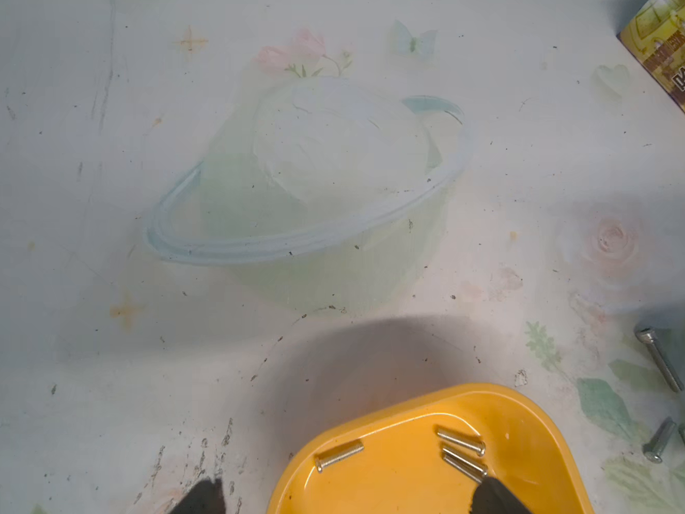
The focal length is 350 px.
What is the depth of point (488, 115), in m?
0.308
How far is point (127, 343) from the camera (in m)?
0.236
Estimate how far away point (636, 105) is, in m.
0.327
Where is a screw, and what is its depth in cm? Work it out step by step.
Location: (655, 446)
Edges: (649, 460), (667, 417)
Size in pixels = sqrt((667 - 649)**2 + (460 - 417)**2) = 47 px
True size ~ 3.4 cm
Depth = focal length * true size / size in pixels = 350 * 3.4 / 47 = 25.3 cm
